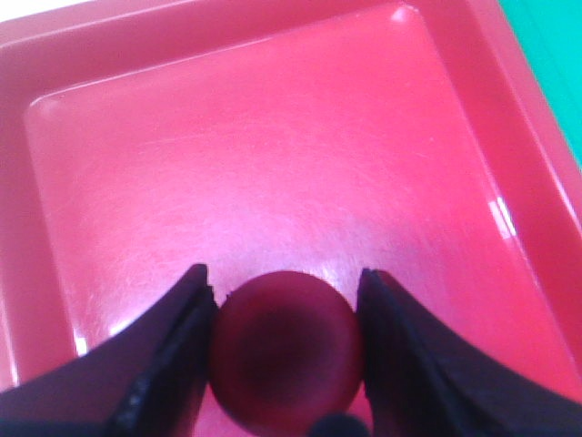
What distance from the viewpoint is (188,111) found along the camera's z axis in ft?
0.749

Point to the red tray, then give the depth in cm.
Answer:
[274, 147], 22.7 cm

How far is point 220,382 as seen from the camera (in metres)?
0.118

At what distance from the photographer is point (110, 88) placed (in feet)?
0.748

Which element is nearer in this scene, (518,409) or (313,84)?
(518,409)

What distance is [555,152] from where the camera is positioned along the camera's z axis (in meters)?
0.207

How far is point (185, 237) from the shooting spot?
212 mm

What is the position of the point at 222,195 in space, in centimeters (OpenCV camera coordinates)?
(-3.4, -0.1, 21.9)

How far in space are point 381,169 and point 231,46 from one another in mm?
102

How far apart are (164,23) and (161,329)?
17.4 cm

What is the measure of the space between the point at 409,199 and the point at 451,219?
0.075 ft

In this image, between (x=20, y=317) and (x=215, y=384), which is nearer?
(x=215, y=384)

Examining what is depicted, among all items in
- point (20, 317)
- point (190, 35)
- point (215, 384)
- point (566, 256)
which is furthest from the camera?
point (190, 35)

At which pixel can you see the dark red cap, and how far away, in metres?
(286,350), 0.119 metres

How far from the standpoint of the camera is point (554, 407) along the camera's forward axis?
62 mm

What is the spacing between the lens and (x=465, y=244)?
0.726ft

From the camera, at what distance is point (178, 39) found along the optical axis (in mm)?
225

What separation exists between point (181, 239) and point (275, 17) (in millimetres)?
123

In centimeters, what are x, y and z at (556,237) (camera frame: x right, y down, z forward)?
(12.2, 1.8, 20.6)
